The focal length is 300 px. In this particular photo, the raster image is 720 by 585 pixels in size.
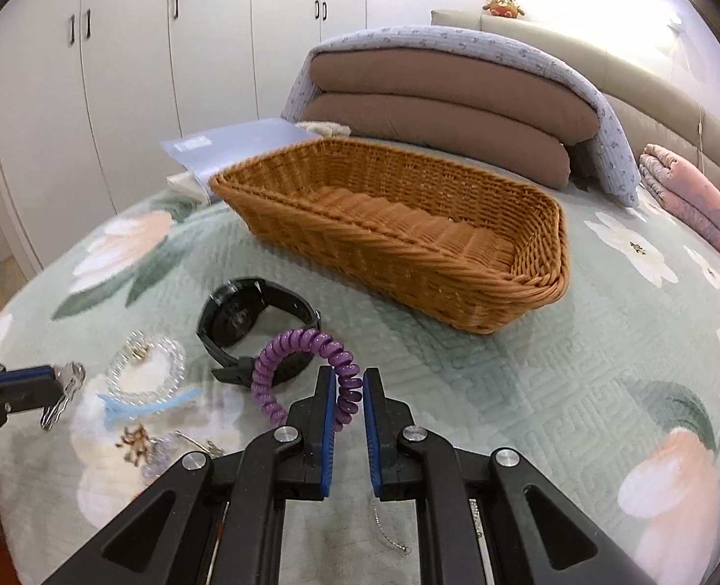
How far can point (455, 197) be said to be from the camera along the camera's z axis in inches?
11.19

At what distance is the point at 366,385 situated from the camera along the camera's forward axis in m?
0.111

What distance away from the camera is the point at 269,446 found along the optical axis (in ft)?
0.232

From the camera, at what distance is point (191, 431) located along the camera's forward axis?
0.435 ft

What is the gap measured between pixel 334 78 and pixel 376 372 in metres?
0.676

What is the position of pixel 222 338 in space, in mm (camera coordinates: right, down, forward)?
(-82, 27, 166)

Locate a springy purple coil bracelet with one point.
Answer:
[300,364]

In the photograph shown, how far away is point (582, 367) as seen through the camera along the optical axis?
16.6cm

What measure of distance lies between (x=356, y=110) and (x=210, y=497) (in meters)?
0.681

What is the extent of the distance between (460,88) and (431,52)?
9.8 cm

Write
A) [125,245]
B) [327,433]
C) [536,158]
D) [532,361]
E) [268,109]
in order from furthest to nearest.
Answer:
[268,109] > [536,158] > [125,245] > [532,361] > [327,433]

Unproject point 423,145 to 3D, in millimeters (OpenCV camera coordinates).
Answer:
(133, -305, 564)

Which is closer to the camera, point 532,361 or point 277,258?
point 532,361

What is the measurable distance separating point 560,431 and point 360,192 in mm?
305

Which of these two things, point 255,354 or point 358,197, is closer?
point 255,354

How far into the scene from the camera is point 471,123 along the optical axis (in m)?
0.482

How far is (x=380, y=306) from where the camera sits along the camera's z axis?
208mm

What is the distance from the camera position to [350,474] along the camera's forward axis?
0.405 feet
